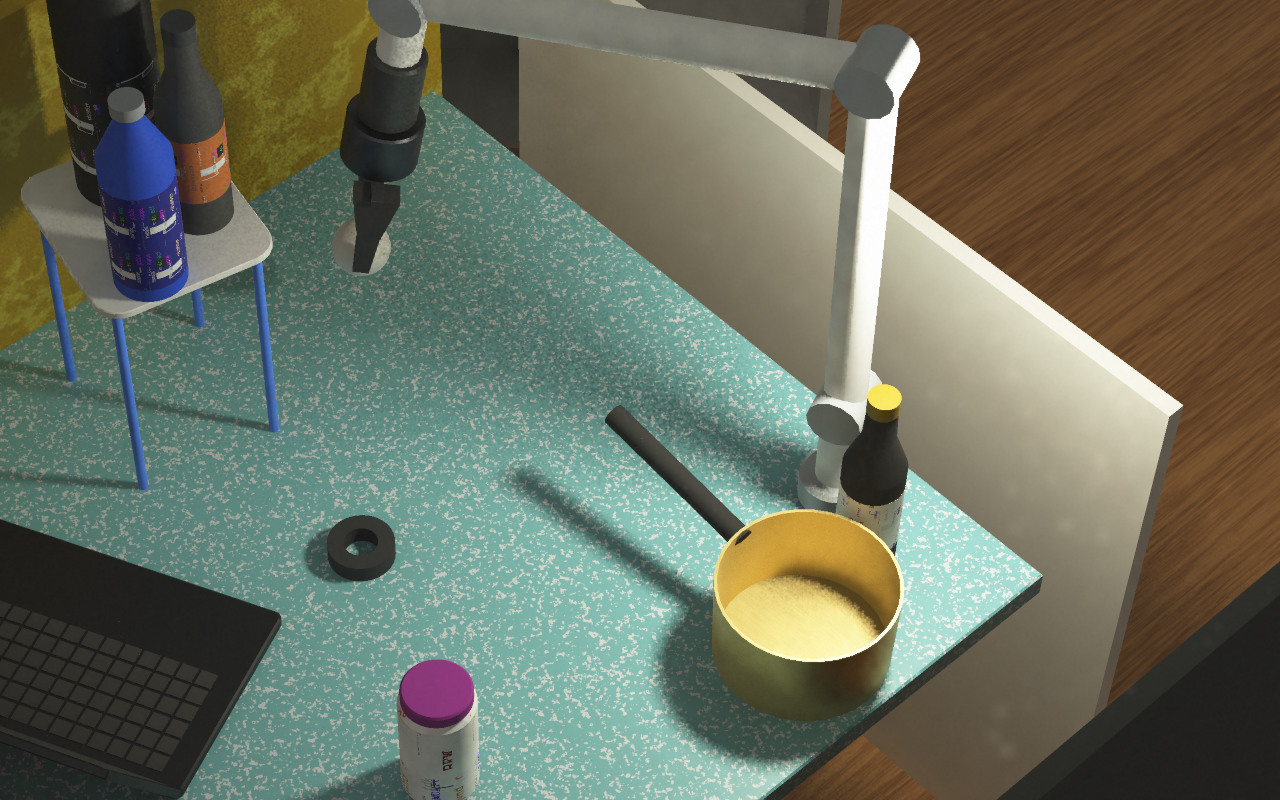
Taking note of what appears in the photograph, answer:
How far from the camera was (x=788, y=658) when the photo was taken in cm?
258.6

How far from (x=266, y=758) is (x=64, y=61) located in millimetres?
634

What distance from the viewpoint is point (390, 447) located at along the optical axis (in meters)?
2.852

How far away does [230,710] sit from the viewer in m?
2.642

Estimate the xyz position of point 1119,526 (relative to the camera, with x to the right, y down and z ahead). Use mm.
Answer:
(467, 123, 2887)

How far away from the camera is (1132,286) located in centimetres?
399.7

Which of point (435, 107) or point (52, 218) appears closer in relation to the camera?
point (52, 218)

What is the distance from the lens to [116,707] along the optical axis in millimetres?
2632

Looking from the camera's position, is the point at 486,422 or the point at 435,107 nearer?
the point at 486,422

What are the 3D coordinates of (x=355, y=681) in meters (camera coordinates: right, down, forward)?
(-0.257, 0.254, 2.673)

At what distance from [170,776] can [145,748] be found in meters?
0.038

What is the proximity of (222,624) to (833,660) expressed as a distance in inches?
22.04

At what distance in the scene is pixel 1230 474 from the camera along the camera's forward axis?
3788mm

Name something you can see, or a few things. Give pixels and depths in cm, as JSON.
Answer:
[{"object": "bottle", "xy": [193, 128], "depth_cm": 256.7}]

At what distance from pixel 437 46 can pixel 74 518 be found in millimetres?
677

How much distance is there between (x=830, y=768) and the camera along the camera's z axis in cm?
348.0

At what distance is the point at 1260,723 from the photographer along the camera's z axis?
7.837ft

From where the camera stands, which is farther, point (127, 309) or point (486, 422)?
point (486, 422)
